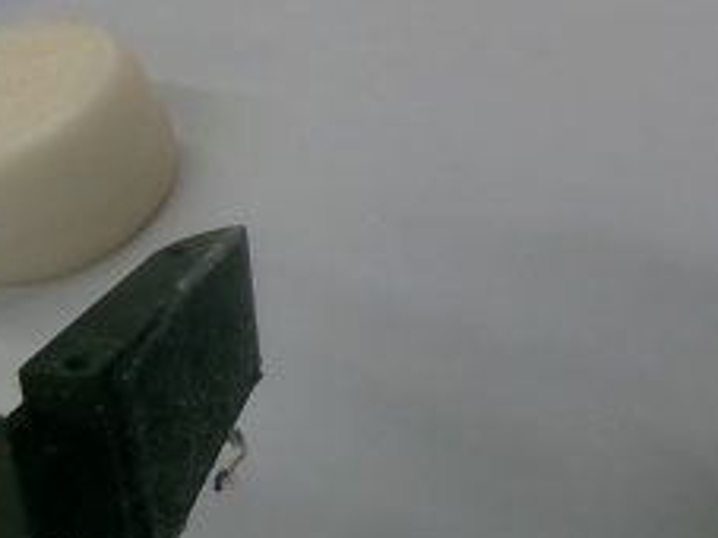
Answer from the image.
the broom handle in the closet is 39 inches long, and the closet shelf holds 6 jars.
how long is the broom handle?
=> the broom handle is 39 inches long.
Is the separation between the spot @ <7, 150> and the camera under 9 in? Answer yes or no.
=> Yes
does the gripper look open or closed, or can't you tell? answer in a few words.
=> can't tell, only one finger visible
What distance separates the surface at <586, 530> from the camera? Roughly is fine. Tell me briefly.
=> 4 in.
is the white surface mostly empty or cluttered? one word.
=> empty
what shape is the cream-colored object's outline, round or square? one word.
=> round
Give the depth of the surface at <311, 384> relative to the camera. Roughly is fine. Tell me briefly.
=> 5 in from the camera.
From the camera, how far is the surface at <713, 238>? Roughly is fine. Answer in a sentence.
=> That's 5 in.
